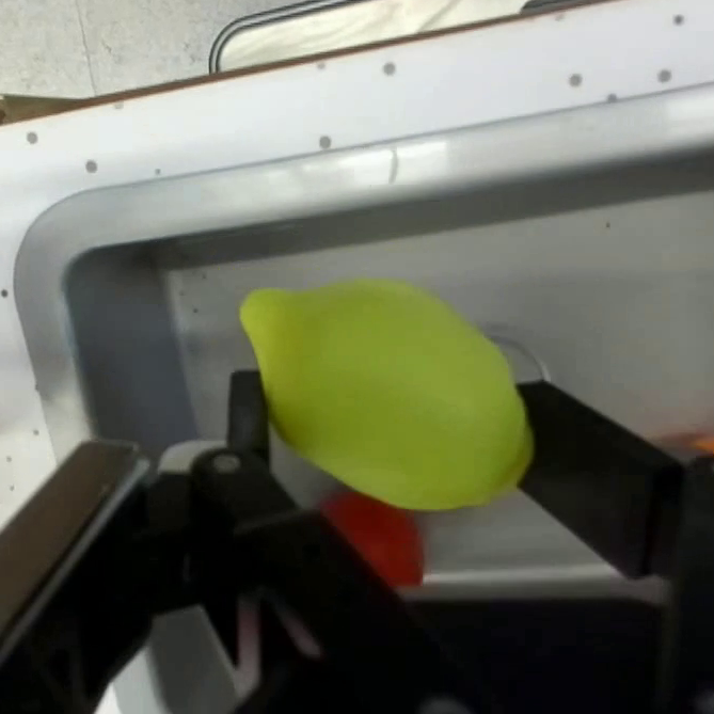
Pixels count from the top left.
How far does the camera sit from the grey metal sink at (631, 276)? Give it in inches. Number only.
9.7

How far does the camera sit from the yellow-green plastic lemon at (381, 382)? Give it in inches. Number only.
5.6

